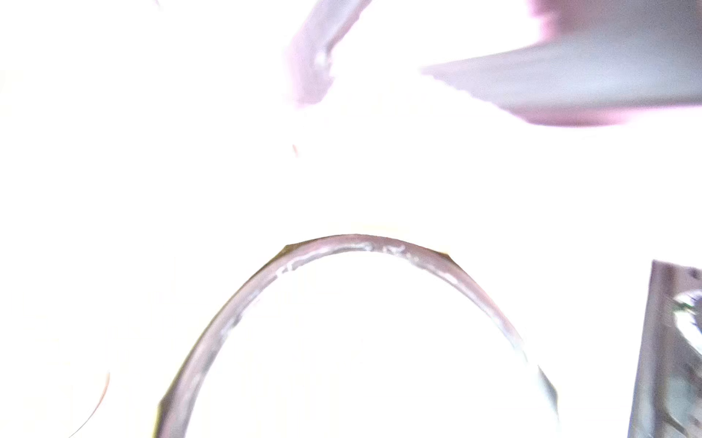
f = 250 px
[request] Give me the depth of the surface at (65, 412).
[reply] Close to 0.20 m.
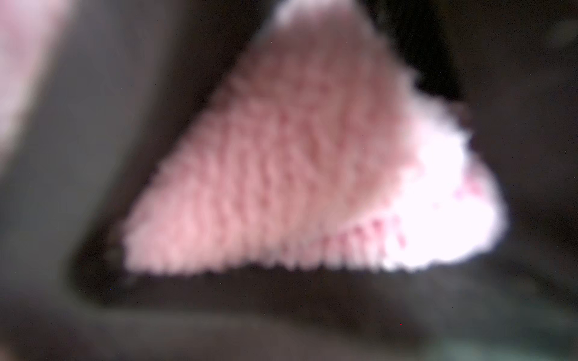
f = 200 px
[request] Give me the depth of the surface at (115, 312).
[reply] Close to 0.07 m.
